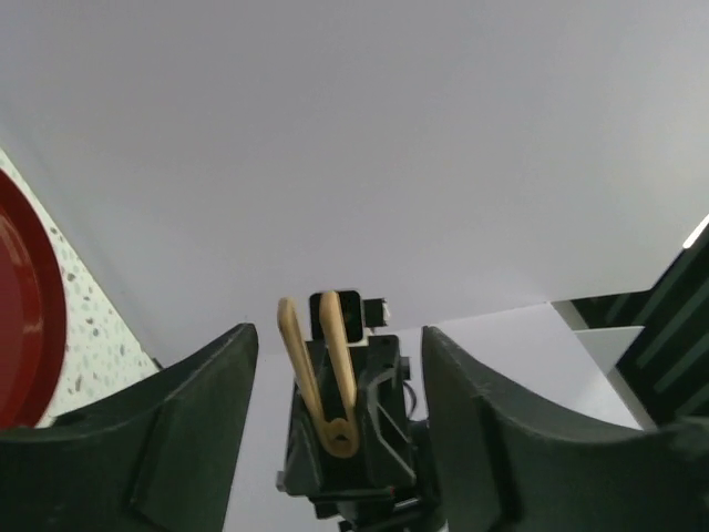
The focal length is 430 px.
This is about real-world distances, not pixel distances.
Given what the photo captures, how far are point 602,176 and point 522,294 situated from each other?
1.080 ft

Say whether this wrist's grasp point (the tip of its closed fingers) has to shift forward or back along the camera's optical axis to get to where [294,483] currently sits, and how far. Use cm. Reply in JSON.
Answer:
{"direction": "forward", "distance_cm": 7.6}

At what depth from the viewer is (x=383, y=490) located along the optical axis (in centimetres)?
24.2

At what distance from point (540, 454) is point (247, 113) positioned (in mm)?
583

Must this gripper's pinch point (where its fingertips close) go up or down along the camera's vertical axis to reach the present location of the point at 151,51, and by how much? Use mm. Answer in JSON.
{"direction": "up", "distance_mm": 273}

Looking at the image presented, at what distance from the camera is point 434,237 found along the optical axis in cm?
82.0

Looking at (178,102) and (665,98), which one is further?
(665,98)

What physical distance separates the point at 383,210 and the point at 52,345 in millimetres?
507

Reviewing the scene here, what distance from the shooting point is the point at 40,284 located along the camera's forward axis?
1.696 feet

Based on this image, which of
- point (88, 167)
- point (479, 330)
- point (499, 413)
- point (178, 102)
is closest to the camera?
point (499, 413)

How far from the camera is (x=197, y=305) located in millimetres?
812

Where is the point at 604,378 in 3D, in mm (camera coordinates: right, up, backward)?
(525, -236, -925)

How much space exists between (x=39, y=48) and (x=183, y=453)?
0.56m

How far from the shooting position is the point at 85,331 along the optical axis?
0.62 meters

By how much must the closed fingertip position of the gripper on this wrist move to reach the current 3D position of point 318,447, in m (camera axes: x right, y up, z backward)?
(-0.013, -0.063, -0.064)

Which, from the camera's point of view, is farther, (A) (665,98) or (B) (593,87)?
(A) (665,98)

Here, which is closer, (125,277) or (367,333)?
(367,333)

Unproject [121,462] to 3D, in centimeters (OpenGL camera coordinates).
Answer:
(-3.7, -3.0, -6.6)

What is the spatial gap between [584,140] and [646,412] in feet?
7.80

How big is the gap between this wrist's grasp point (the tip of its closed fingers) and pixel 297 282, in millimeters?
685

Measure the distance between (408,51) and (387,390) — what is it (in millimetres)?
459

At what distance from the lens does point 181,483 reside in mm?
89

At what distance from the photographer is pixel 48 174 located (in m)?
0.57

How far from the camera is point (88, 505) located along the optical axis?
58mm

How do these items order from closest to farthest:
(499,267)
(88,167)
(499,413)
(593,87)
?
(499,413) < (88,167) < (593,87) < (499,267)

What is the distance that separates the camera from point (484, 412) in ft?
0.27

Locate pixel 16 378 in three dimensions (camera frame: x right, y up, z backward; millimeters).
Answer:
(-371, -117, -458)
